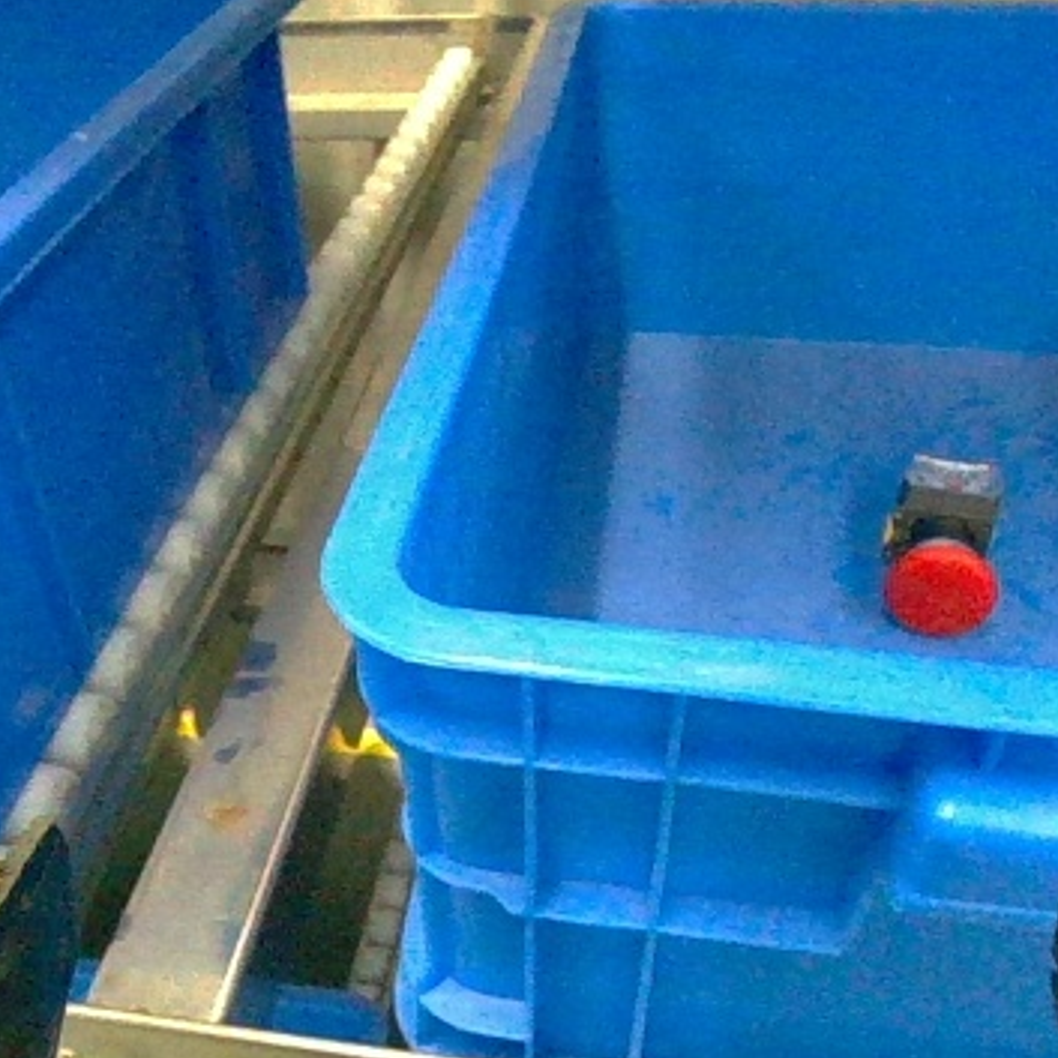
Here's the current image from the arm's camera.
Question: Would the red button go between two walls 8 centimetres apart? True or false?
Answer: true

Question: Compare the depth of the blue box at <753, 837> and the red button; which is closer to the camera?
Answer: The closer one is the blue box.

